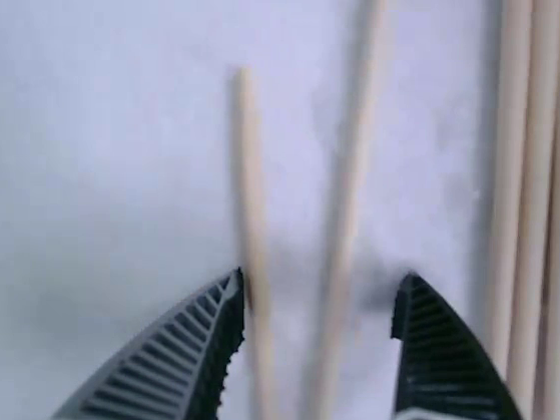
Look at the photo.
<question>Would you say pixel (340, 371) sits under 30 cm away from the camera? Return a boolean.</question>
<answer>true</answer>
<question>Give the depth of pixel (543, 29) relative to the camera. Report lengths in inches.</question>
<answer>Around 4 in.</answer>
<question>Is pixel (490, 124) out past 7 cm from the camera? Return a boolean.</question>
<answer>true</answer>
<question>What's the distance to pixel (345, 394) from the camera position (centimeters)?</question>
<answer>The depth is 15 cm.</answer>
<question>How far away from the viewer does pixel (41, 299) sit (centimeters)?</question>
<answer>Estimated at 14 cm.</answer>
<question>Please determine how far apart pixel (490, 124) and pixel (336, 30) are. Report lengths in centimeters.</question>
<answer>I get 5 cm.</answer>
